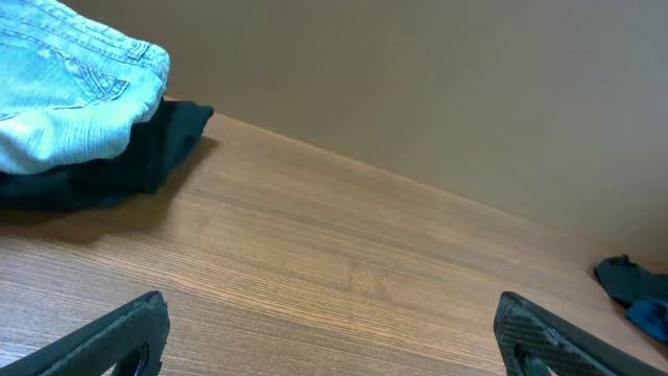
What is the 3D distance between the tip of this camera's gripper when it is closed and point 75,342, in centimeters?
5.8

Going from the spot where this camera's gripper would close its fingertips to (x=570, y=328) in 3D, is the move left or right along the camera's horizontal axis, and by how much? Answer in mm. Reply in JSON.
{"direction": "right", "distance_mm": 51}

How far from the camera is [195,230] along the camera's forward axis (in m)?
0.342

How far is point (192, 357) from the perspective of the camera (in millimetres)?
239

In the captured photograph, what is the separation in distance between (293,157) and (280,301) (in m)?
0.294

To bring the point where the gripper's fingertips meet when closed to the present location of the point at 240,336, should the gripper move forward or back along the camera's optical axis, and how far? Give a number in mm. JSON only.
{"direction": "forward", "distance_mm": 169}

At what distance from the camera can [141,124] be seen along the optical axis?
34.9 cm

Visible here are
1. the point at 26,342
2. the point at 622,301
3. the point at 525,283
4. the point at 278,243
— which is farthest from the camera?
the point at 622,301

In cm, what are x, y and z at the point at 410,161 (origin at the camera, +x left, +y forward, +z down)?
(-14.2, 63.4, -5.1)

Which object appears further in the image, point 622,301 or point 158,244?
point 622,301

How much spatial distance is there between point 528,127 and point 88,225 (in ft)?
2.128

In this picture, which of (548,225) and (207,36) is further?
(548,225)

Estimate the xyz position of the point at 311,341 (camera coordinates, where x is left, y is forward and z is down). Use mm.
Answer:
(20, 283, 128)

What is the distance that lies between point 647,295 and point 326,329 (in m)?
0.564

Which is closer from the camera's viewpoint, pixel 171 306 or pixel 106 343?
pixel 106 343

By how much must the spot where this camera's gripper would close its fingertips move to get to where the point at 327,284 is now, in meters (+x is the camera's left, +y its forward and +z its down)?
(0.007, 0.248, 0.063)

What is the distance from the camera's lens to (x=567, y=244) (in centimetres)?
65.6

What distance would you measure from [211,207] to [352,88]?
315mm

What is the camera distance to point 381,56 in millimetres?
540

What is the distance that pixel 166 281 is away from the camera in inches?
11.08

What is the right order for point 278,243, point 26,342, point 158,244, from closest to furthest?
1. point 26,342
2. point 158,244
3. point 278,243

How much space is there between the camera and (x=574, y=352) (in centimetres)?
6.5

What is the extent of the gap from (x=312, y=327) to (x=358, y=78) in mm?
406

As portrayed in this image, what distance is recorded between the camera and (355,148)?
625mm

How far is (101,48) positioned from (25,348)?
33.3 centimetres

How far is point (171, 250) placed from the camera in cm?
31.0

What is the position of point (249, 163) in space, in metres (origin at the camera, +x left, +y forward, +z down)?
(0.122, 0.488, -0.036)
